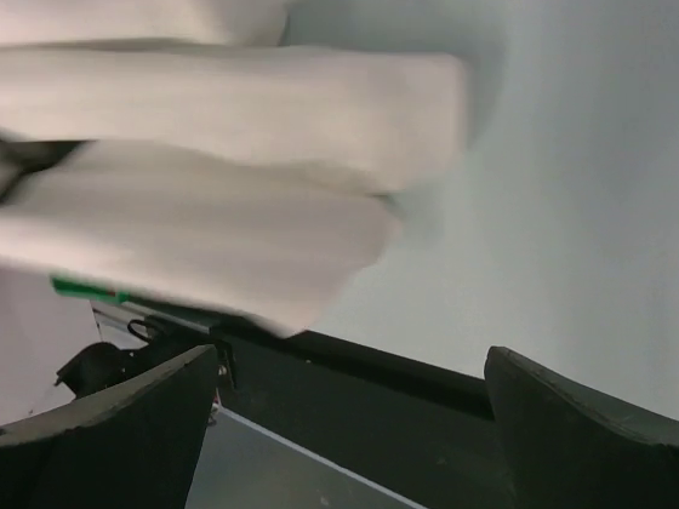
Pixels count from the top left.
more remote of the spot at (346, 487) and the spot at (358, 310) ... the spot at (346, 487)
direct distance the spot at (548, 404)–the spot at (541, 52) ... 25.0 cm
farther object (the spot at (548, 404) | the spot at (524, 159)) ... the spot at (524, 159)
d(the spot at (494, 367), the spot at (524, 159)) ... 21.4 cm
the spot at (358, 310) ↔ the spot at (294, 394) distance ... 15.6 cm
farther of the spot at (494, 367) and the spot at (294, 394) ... the spot at (294, 394)
